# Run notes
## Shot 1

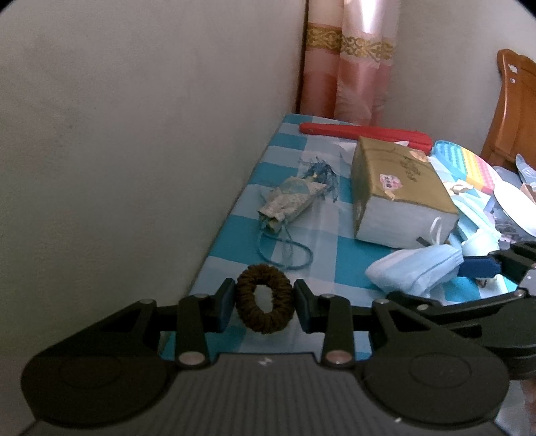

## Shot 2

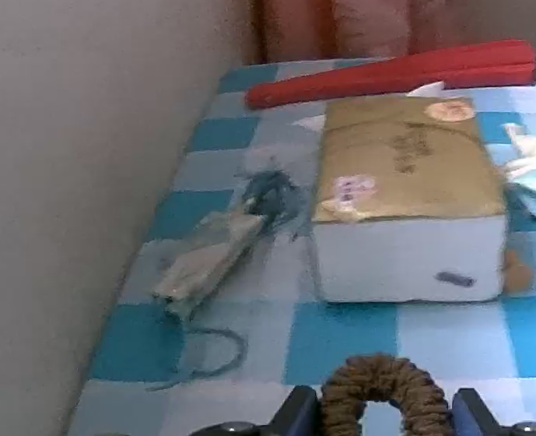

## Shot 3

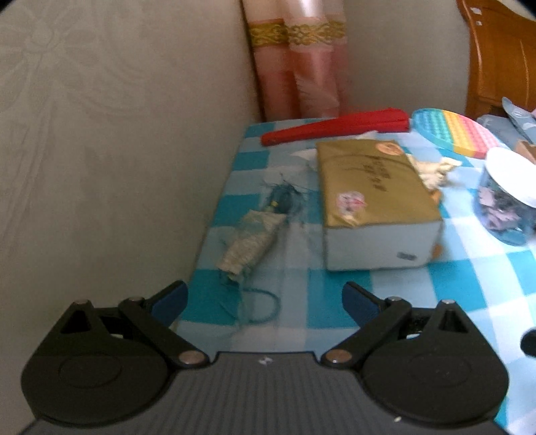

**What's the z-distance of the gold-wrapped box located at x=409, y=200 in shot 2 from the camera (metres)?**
~0.261 m

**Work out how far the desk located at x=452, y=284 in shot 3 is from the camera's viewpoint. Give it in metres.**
~0.164 m

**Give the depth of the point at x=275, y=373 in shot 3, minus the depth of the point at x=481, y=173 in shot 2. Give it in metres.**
-0.221 m

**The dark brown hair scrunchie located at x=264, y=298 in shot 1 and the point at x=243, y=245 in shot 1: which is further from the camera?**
The point at x=243, y=245 in shot 1

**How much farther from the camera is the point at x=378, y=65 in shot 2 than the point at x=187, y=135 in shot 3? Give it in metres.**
0.285 m

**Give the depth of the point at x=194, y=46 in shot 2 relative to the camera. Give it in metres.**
~0.484 m

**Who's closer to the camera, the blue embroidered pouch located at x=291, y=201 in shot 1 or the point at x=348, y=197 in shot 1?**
The blue embroidered pouch located at x=291, y=201 in shot 1

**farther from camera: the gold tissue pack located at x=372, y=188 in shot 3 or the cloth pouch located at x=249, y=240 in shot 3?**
The cloth pouch

